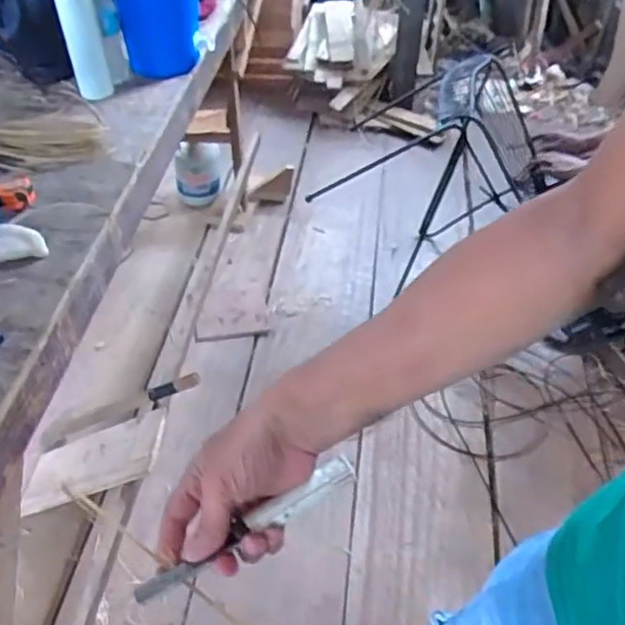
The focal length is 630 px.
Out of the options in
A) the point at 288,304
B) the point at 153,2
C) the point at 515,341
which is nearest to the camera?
the point at 515,341

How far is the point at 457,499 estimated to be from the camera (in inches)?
55.74

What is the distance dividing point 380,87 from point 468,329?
218.5cm

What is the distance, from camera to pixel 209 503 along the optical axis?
44.3 cm

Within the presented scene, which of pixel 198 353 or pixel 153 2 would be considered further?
pixel 198 353

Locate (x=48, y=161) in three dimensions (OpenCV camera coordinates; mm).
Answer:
(-433, -249, 998)

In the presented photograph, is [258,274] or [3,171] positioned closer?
[3,171]

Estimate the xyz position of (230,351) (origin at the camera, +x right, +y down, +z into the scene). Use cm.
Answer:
(-21.6, 10.3, 162.6)

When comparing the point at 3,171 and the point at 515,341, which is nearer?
the point at 515,341

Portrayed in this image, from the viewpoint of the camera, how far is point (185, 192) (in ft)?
6.744

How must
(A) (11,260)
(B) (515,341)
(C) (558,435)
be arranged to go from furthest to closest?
(C) (558,435) > (A) (11,260) > (B) (515,341)

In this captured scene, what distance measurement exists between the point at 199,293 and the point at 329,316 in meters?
0.396

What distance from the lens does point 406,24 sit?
2361 mm

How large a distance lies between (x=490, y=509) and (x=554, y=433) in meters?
0.252

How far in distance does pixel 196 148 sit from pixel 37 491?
42.79 inches

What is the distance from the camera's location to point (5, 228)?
833mm

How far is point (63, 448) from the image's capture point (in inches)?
53.37

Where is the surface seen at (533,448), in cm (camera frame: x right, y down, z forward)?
(50.6, 31.6, 150.0)

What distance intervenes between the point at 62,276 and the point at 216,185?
4.228 ft

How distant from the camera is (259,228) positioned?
1979 mm

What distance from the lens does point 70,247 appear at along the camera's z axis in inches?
33.61

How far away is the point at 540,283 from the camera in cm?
40.8

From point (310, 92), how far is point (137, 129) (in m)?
1.540
